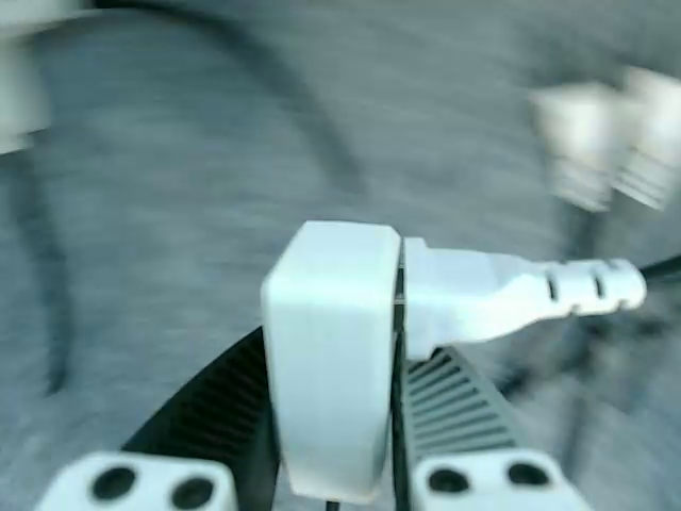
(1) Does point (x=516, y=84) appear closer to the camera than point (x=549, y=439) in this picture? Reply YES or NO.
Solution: YES.
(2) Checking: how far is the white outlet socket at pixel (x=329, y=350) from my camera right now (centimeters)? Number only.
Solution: 9.2
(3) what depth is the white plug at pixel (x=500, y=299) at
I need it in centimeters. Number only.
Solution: 9.6
